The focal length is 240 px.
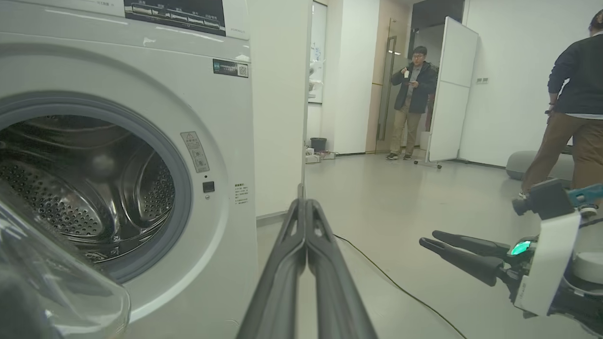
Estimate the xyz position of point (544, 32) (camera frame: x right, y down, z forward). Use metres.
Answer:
(3.066, -1.743, 2.866)

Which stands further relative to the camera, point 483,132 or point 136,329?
point 483,132

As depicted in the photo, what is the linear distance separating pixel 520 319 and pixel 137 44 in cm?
127.6

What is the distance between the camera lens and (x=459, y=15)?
344.6cm

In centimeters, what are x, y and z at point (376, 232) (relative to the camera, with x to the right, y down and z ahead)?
(44.3, 37.4, 137.5)

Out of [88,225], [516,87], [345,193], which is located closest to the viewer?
[88,225]

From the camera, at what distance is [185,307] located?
1.525ft

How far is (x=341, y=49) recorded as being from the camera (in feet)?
10.914

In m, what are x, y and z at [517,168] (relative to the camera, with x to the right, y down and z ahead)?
(2.798, -0.015, 2.972)

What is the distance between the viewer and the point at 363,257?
3.634ft

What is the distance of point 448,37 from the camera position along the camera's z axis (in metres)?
3.214

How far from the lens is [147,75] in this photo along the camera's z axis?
0.369 metres

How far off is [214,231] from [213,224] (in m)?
0.017

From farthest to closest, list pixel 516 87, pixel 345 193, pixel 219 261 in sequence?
1. pixel 516 87
2. pixel 345 193
3. pixel 219 261

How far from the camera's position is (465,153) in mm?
3846

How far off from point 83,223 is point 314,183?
2.062m

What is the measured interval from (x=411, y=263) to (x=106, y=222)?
1139 mm

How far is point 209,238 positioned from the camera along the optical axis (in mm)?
492

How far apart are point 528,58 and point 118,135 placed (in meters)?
4.472

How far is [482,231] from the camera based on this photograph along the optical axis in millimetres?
1411

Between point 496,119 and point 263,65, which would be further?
point 496,119

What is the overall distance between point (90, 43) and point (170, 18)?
12.0 centimetres

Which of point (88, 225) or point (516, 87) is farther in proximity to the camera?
point (516, 87)
